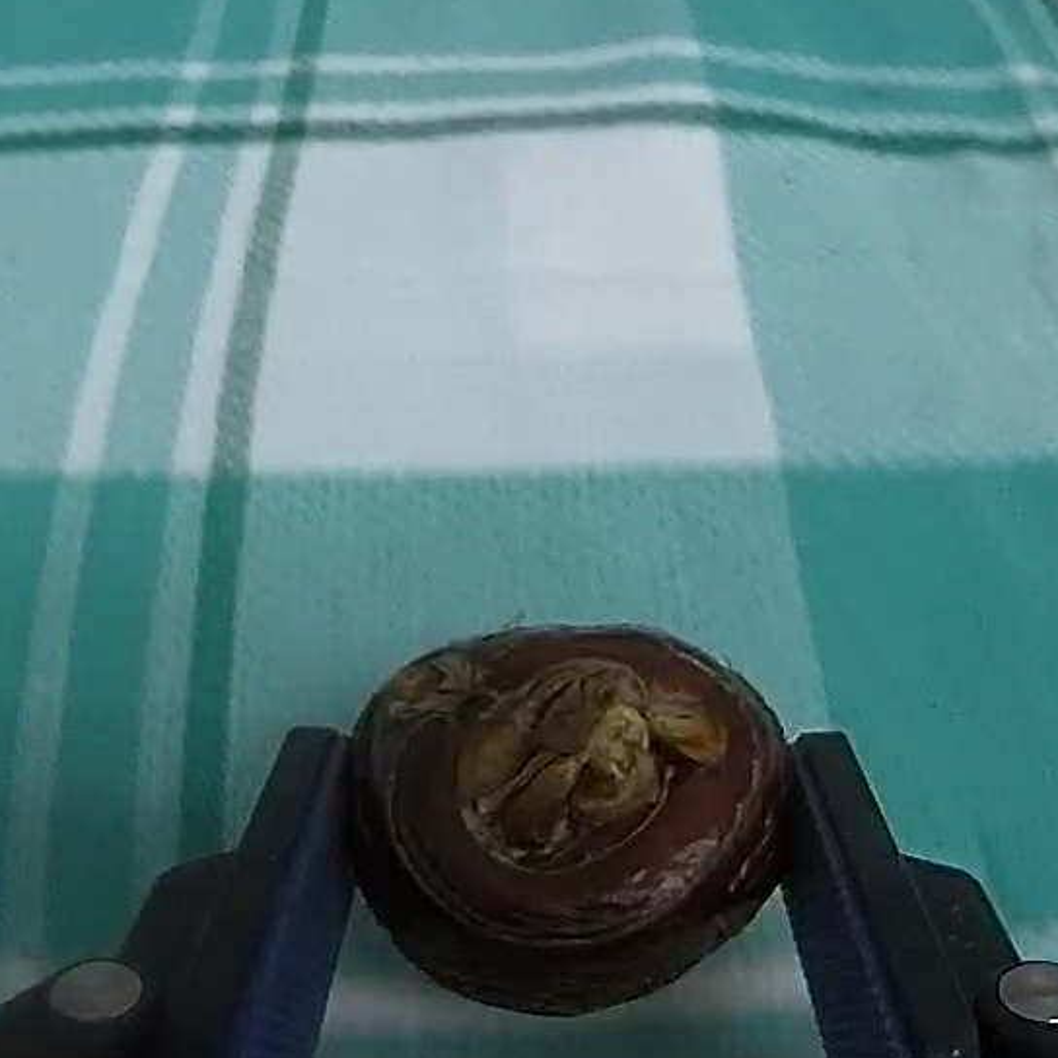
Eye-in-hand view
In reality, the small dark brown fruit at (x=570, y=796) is 1.5 inches wide.
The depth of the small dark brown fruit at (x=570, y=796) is 4.0 inches.
